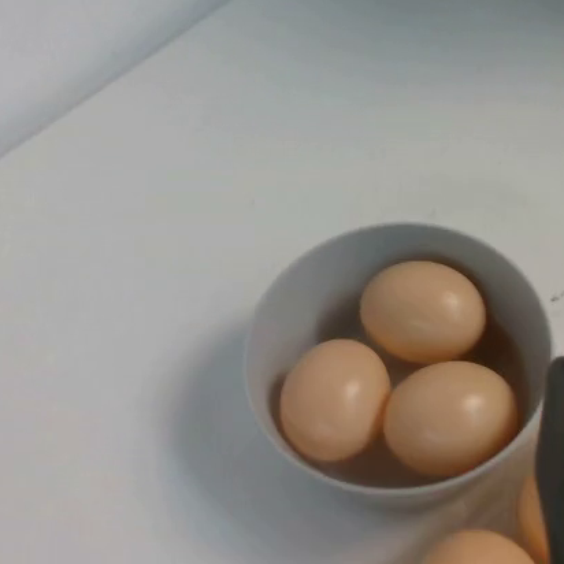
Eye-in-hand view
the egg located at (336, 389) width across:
1.7 in
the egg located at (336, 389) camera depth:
13.3 in
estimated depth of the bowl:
14.7 in
